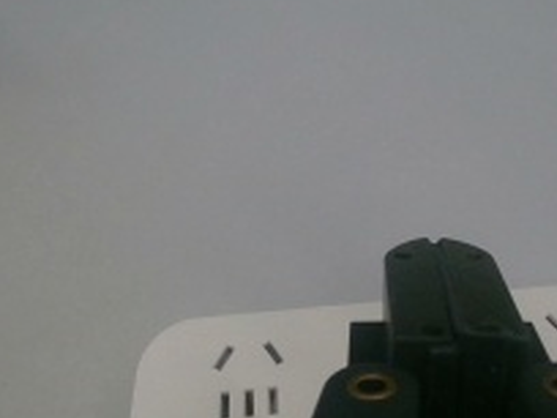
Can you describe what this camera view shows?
A white power strip with rounded corners lies on a plain grey surface, partly cut off by the bottom and right edges of the view. A dark gripper with brass-coloured rings reaches in from the bottom right and covers part of the strip. The rest of the surface looks empty.

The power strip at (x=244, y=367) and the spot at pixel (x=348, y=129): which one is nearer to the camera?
power strip at (x=244, y=367)

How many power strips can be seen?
There is one power strip in view.

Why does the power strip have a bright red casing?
The power strip's casing is actually white, not red.

